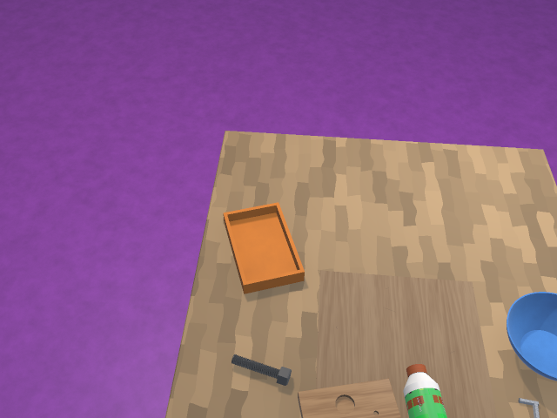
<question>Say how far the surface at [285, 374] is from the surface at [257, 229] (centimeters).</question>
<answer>31.0</answer>
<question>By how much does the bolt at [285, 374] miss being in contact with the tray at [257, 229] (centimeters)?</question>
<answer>12.3</answer>
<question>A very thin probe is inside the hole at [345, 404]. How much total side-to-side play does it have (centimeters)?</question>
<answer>2.9</answer>
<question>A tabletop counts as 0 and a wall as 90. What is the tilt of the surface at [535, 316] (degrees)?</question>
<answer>50</answer>
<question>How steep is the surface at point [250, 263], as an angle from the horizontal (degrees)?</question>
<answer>0</answer>
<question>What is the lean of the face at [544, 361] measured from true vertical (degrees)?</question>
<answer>90</answer>
